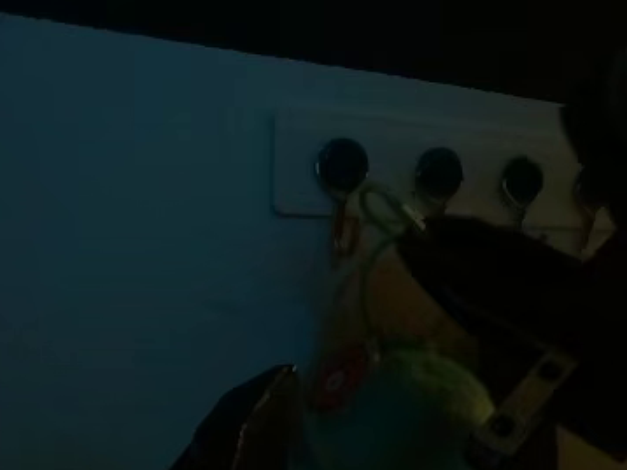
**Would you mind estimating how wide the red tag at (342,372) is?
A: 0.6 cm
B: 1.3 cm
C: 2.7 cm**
C

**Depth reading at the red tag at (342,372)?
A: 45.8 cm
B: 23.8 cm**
B

